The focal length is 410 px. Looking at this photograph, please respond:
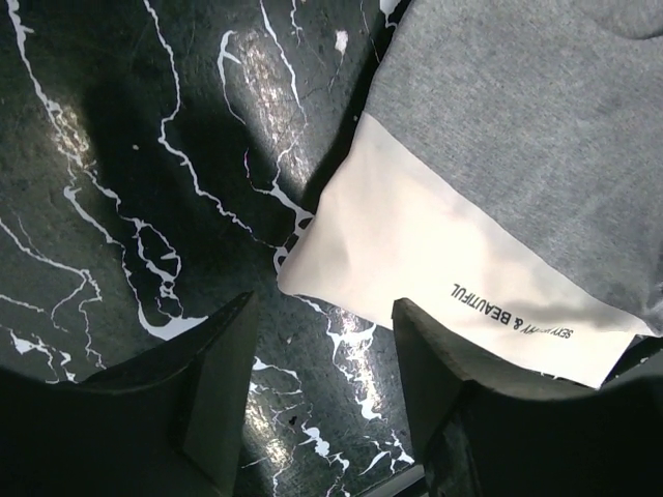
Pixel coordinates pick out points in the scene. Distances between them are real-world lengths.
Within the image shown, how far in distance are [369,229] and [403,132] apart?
4.1 centimetres

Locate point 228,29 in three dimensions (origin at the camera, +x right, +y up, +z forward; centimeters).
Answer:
(-3.2, 6.7, 12.1)

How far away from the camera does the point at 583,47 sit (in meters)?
0.172

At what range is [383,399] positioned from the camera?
0.228 metres

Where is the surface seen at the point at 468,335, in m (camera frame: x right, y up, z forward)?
(0.077, -0.048, 0.229)

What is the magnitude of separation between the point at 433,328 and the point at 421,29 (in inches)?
4.10

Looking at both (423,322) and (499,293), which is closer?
(423,322)

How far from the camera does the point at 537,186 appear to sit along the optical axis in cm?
19.9

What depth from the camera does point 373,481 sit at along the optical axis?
26.3 cm

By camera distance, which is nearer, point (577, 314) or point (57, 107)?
point (57, 107)

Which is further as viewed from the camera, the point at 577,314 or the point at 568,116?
the point at 577,314

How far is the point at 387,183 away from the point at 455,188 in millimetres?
37

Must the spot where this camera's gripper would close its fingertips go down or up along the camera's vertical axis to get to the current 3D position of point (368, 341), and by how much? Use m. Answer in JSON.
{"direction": "down", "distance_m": 0.025}

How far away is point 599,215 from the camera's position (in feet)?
0.743

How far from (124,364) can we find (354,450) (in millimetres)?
194

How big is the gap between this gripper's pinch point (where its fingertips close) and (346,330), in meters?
0.049

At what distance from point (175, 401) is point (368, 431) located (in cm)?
19.1

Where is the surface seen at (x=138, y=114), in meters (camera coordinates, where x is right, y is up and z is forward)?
(-0.059, 0.042, 0.122)

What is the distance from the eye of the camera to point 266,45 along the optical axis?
127 millimetres

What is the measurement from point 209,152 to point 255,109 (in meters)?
0.021

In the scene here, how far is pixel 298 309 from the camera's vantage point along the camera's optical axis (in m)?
0.177

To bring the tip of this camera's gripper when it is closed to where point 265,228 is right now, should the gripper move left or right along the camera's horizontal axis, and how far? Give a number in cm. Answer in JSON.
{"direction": "left", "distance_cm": 2.4}

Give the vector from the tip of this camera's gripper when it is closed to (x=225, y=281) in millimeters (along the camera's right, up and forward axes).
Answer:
(-40, 8, 9)

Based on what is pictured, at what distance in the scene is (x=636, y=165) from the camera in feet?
0.720

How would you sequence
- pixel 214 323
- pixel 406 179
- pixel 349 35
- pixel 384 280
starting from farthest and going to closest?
pixel 384 280 > pixel 406 179 > pixel 349 35 > pixel 214 323

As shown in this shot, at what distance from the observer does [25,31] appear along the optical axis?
10.4 centimetres

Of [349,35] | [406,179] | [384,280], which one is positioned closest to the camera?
[349,35]
